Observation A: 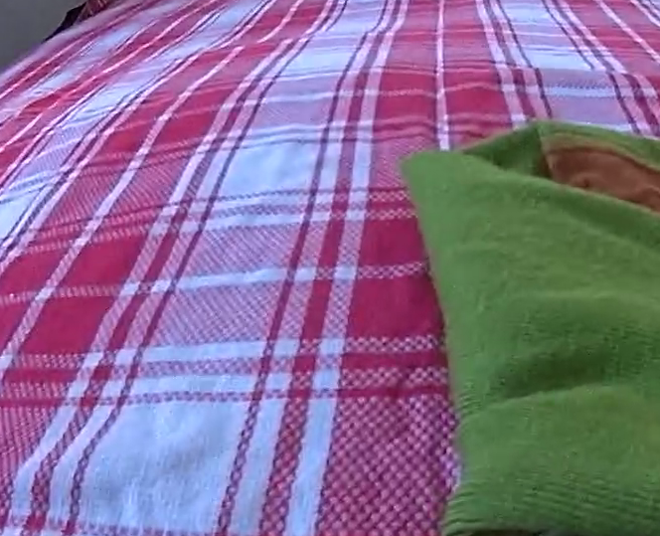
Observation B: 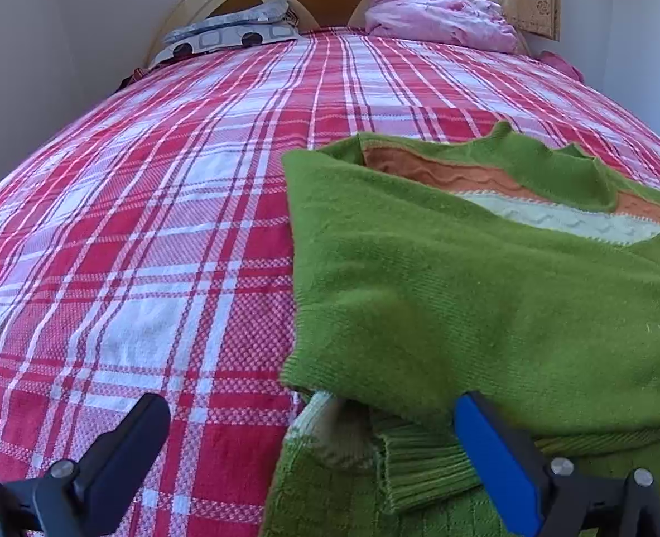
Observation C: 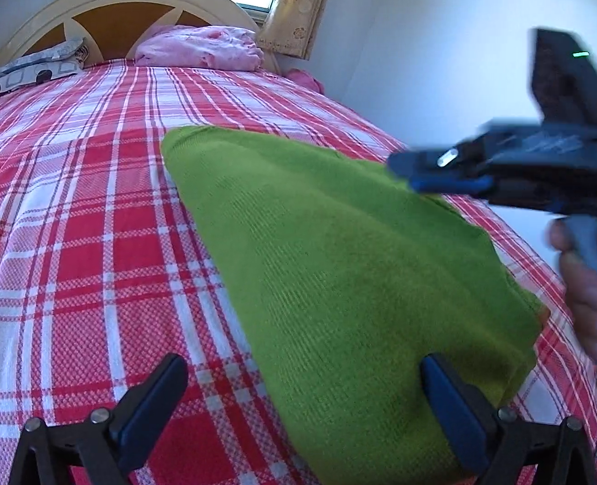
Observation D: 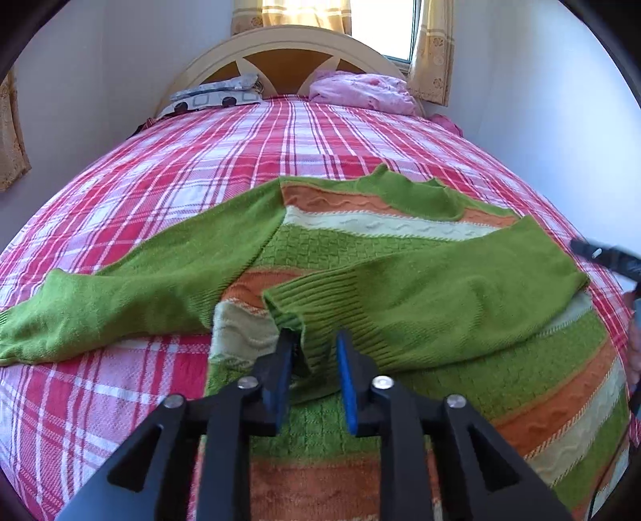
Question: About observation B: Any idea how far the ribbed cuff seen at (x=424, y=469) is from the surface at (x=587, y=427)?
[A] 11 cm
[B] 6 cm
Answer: [B]

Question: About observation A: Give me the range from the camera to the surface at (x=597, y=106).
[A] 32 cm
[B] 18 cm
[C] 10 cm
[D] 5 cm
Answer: [A]

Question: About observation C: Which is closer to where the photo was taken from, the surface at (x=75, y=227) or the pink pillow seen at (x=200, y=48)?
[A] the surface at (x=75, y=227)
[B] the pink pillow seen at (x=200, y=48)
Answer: [A]

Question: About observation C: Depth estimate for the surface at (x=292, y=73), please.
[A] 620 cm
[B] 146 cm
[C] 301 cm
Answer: [B]

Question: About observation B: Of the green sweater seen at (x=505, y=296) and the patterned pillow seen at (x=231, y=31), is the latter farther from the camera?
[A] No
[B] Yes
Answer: [B]

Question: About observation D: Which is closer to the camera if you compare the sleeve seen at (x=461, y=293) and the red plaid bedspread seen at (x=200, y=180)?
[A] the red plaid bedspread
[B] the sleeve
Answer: [B]

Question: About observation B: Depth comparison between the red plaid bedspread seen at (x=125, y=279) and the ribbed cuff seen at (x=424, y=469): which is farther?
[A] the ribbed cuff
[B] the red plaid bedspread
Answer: [B]

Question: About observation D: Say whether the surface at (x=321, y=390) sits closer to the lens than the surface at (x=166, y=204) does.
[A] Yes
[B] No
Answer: [A]

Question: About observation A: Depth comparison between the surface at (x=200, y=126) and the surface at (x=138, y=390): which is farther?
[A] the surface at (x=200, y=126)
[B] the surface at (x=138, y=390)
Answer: [A]

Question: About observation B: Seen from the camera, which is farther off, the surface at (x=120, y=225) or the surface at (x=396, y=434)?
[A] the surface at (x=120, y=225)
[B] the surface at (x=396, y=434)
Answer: [A]

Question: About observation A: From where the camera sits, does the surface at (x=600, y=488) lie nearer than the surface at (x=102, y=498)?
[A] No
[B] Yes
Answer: [B]

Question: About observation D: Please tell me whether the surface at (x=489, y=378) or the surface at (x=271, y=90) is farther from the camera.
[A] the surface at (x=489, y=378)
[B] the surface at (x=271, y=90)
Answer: [B]

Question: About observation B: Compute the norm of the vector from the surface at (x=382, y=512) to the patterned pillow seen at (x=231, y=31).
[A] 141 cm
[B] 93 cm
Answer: [A]

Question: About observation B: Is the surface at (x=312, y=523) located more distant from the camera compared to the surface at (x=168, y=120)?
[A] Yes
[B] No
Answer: [B]

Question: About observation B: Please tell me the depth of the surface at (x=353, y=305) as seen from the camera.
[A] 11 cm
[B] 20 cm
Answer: [A]

